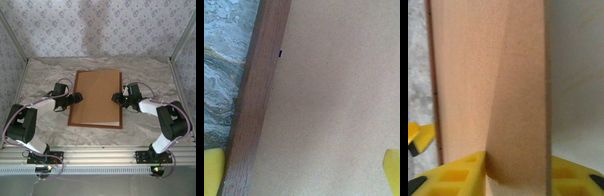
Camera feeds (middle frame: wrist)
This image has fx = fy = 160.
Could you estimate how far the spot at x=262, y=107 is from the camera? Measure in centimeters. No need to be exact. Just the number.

10

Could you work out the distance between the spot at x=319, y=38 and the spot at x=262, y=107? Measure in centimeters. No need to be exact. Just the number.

7

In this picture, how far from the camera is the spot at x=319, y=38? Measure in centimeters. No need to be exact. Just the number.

13

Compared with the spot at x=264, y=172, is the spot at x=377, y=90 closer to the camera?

No.

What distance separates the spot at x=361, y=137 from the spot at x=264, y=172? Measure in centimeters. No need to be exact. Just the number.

11

